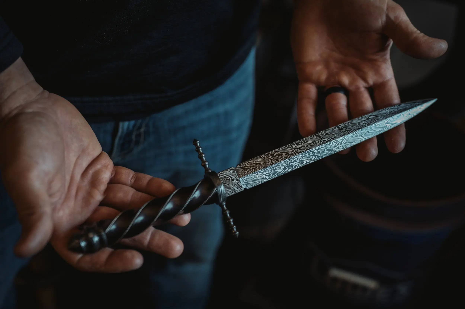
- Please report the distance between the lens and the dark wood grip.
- About 13.8 inches.
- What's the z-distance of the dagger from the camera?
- About 14.7 inches.
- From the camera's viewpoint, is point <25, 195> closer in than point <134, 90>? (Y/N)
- Y.
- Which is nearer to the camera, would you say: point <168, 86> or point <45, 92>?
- Point <45, 92>.
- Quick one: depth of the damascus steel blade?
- About 15.4 inches.
